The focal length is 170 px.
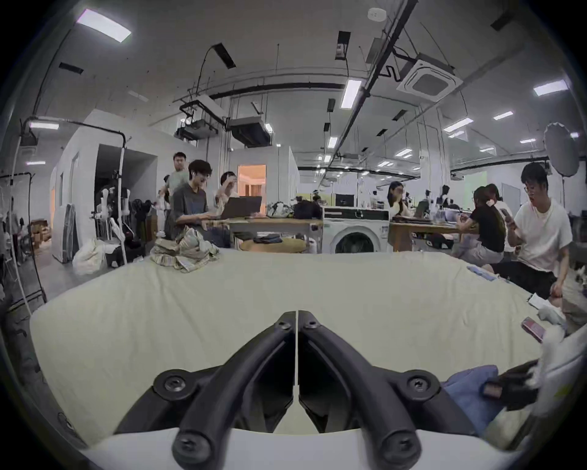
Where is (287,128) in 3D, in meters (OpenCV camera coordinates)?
(-0.301, -4.847, 6.975)

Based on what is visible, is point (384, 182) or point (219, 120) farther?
point (384, 182)

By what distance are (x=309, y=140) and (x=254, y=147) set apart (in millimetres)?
2798

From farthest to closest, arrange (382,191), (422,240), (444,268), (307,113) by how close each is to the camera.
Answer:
(382,191) → (307,113) → (422,240) → (444,268)

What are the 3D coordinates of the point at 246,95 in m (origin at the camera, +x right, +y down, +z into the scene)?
(-1.700, -5.080, 4.829)

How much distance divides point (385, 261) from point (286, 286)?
59.3cm

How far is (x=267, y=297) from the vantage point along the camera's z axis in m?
0.504

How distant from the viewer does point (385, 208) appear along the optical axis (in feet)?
5.171

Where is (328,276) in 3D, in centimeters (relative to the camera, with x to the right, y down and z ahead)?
(14.0, 16.3, 68.2)

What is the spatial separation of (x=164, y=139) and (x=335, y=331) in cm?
575.6

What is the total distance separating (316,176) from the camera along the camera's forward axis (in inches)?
311.70

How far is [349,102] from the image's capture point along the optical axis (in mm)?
3239

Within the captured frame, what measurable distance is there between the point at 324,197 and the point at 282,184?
225.3 cm

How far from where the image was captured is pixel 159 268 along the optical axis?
633 mm

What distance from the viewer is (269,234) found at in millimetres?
2147

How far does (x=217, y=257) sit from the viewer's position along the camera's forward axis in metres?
0.854

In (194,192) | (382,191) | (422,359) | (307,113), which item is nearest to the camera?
(422,359)

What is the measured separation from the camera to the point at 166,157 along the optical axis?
3.776 meters

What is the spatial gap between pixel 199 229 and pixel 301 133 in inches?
291.50

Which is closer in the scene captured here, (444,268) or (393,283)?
(393,283)

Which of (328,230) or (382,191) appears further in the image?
(382,191)

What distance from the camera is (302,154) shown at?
767.6cm

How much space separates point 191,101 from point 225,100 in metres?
1.676
